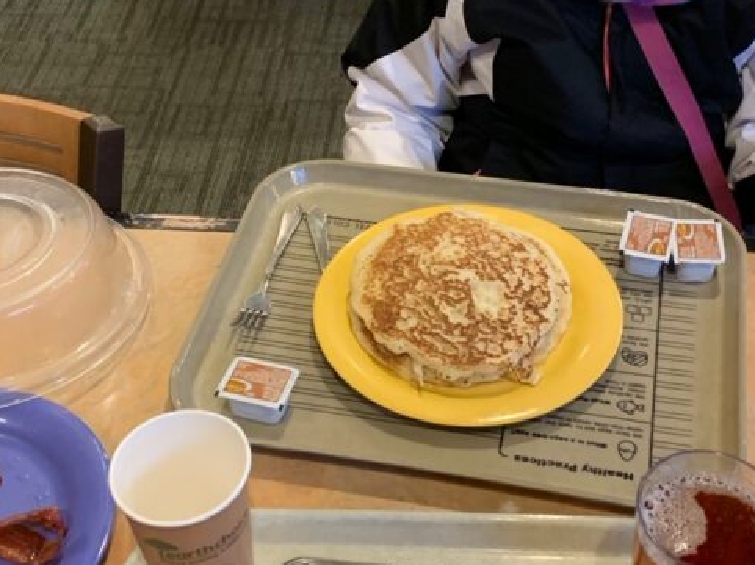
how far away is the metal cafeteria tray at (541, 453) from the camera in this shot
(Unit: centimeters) 99 cm
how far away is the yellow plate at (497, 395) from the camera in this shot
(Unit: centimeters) 102 cm
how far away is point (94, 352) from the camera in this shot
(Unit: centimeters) 108 cm
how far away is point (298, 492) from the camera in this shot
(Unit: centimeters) 99 cm
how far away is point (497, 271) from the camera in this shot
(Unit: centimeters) 106 cm
